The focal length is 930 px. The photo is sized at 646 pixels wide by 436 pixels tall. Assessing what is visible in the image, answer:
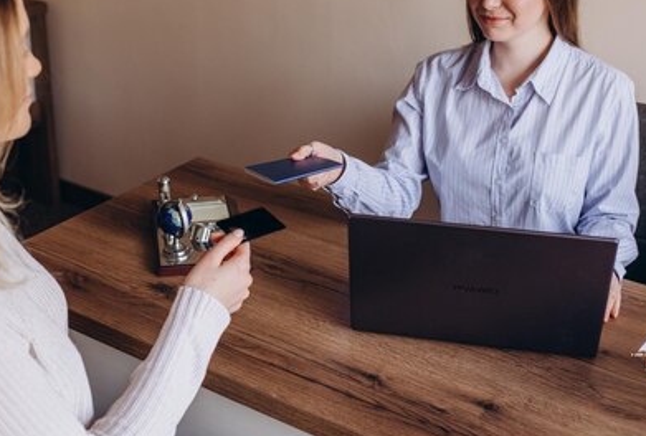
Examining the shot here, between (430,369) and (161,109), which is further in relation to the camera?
(161,109)

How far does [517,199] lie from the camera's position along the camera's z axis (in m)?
1.84

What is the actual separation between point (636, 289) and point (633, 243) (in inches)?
8.5

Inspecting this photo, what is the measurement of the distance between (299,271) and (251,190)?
335 millimetres

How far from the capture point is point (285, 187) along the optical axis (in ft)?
6.16

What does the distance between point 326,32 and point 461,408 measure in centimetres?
160

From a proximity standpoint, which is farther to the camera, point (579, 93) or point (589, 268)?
point (579, 93)

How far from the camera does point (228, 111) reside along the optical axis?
116 inches

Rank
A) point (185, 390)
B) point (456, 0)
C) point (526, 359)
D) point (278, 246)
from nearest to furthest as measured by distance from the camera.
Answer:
1. point (185, 390)
2. point (526, 359)
3. point (278, 246)
4. point (456, 0)

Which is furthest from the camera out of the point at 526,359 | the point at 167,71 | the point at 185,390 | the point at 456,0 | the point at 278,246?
the point at 167,71

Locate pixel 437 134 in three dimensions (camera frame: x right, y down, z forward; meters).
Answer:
(0.23, -0.17, 1.92)

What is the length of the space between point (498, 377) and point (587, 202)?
63 cm

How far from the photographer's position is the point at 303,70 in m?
2.72

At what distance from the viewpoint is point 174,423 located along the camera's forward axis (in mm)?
1126

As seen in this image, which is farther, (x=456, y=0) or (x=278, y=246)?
(x=456, y=0)

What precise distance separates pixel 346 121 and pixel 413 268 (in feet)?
4.74

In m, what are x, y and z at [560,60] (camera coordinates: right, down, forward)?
(0.45, -0.30, 1.79)

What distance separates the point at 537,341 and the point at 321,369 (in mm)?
310

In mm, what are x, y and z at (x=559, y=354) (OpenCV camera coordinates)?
(337, 195, 1350)

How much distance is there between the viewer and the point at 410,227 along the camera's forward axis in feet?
4.10

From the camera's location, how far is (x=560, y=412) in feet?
4.06

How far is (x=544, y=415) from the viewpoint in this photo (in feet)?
4.04

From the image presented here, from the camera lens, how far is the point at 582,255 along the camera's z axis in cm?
122
